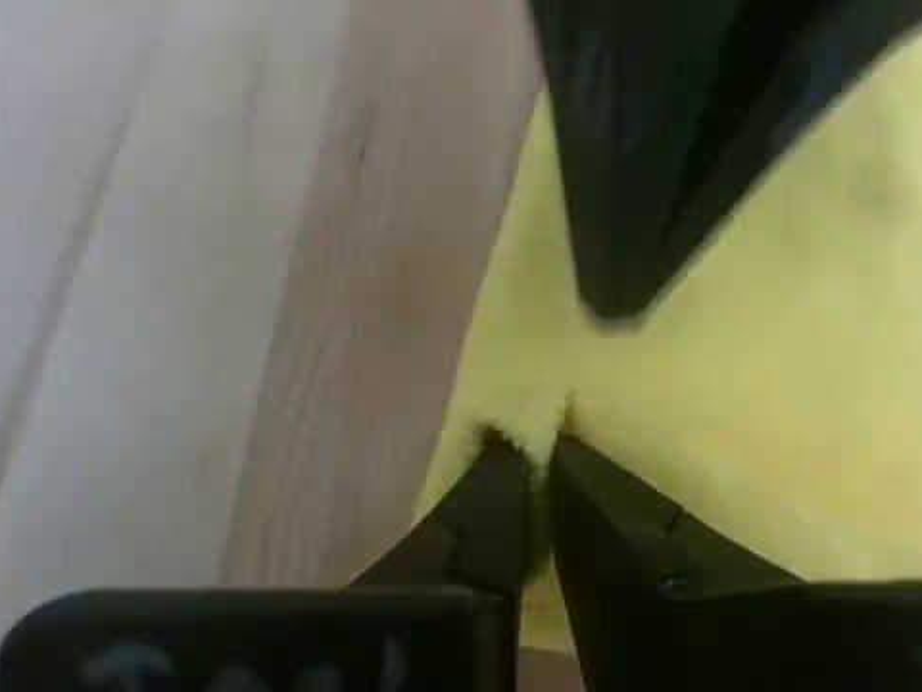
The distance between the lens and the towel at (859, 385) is 14.6 cm.
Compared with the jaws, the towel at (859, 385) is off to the right.
